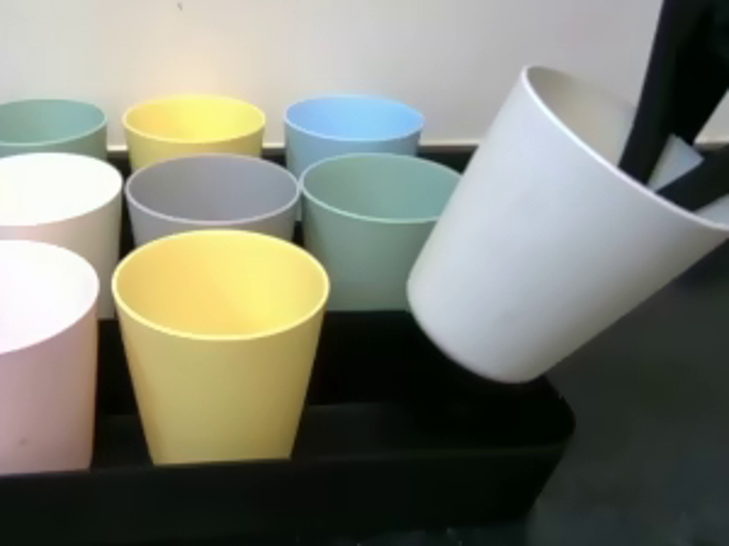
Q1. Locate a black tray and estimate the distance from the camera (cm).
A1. 205,501, 26.7 cm

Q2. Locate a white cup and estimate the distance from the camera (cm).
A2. 543,234, 23.5 cm

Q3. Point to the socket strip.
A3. Not in this picture

